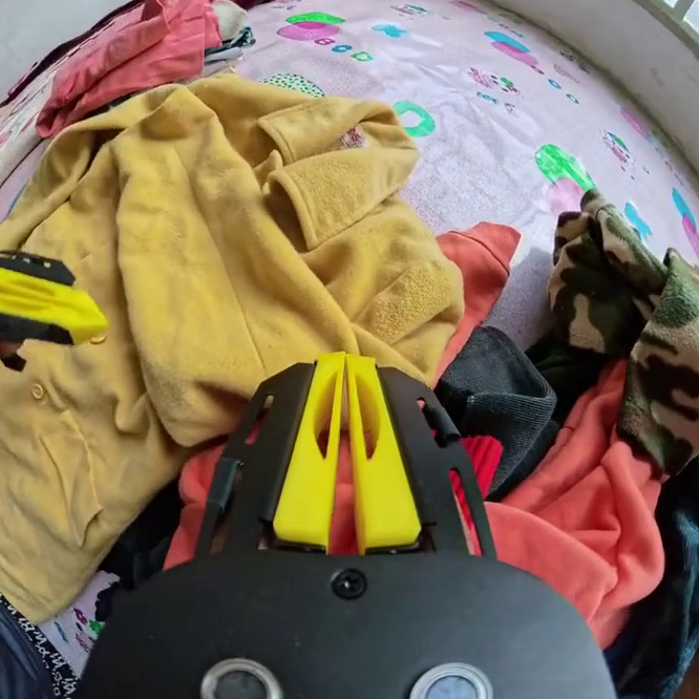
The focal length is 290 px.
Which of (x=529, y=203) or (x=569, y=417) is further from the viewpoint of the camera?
(x=529, y=203)

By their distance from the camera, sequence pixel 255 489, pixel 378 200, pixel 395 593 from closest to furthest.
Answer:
pixel 395 593 < pixel 255 489 < pixel 378 200

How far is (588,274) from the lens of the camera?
25.6cm

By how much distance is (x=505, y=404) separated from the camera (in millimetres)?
183

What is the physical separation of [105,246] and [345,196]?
0.33m

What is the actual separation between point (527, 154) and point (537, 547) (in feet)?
1.96

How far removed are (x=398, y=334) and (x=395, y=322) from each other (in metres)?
0.01

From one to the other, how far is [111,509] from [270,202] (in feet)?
1.22

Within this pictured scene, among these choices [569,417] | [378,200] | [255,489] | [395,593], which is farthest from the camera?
[378,200]

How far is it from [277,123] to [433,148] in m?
0.25

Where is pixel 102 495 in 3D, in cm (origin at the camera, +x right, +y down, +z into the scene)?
(-26.9, 16.0, 22.7)

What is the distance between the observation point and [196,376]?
240 mm

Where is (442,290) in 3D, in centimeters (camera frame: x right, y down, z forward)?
(8.8, -5.6, 26.7)

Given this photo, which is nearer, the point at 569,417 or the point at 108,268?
the point at 569,417

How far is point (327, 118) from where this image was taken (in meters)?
0.33

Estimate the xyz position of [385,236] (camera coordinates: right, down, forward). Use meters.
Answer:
(0.037, -0.113, 0.283)

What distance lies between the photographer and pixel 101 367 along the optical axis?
26.8 cm

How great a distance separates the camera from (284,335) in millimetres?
269

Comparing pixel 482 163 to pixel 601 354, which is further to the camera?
pixel 482 163

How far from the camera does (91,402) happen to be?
0.26m

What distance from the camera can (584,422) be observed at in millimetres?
193

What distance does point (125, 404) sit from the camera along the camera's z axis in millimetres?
265

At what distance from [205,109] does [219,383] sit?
382 millimetres
